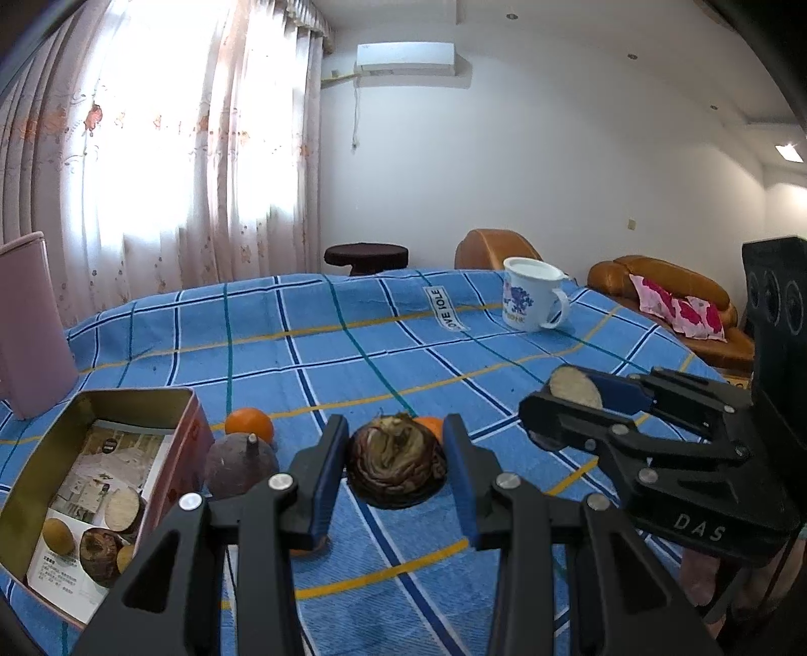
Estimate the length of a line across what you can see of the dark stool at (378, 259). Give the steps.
True size ≈ 59.5 cm
Edge pixels: (324, 259), (408, 259)
Size in pixels = 408 − 324 = 84 px
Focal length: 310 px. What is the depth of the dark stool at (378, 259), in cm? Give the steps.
Depth = focal length × true size ÷ size in pixels = 310 × 59.5 ÷ 84 = 219.6 cm
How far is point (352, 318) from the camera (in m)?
0.423
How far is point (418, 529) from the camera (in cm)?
16.2
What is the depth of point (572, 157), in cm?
194.3
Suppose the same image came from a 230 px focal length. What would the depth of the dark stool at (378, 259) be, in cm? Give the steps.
Depth = focal length × true size ÷ size in pixels = 230 × 59.5 ÷ 84 = 162.9 cm
